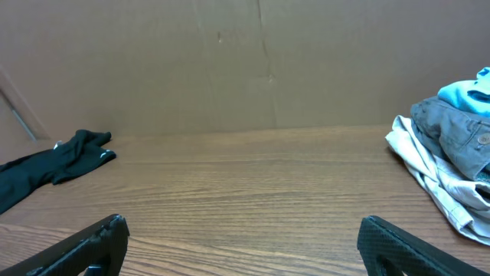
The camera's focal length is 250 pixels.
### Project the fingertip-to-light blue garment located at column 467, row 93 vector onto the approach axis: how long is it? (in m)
Around 0.273 m.

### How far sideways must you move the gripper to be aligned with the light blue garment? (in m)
Right by 0.316 m.

